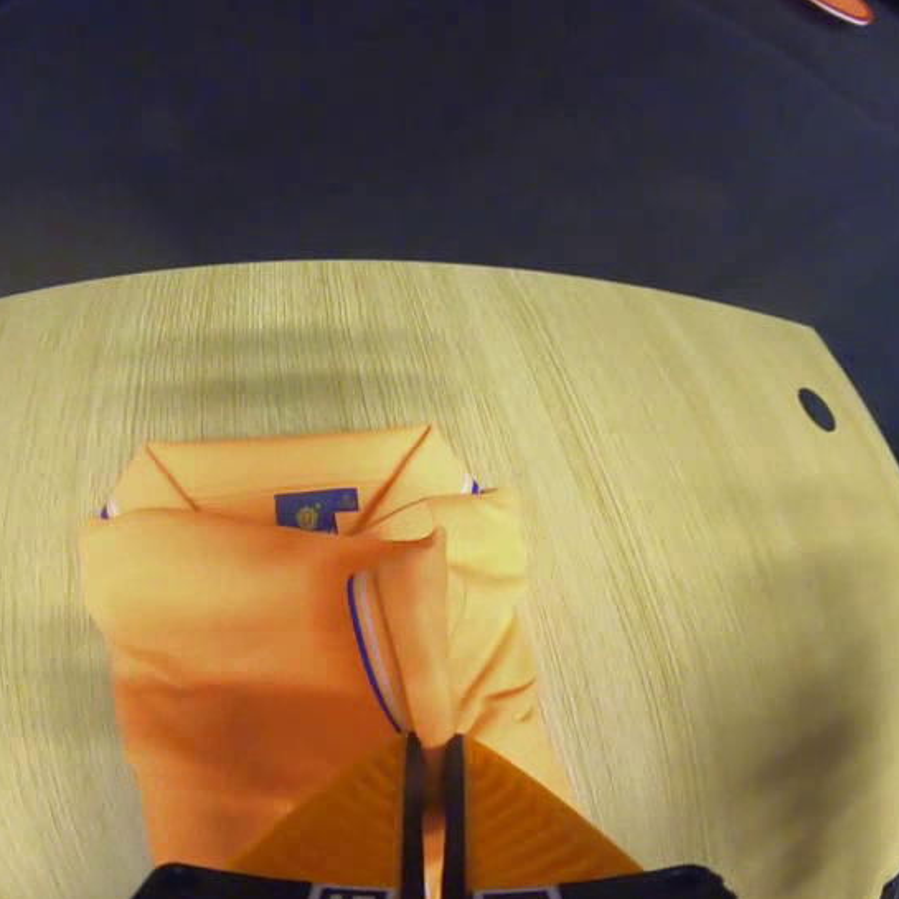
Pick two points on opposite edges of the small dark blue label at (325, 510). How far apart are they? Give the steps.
Actual size: about 4.1 cm
Edge pixels: (276, 516), (358, 507)
Apparent size = sqrt((358 - 276)^2 + (516 - 507)^2) = 82 px
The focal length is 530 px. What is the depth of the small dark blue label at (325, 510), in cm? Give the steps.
Distance = focal length * actual size / apparent size = 530 * 4.1 / 82 = 26.5 cm
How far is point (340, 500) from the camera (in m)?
0.26
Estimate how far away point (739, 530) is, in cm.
31.3
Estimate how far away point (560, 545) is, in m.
0.28
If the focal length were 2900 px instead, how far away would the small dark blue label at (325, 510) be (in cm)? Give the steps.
Distance = focal length * actual size / apparent size = 2900 * 4.1 / 82 = 145.0 cm
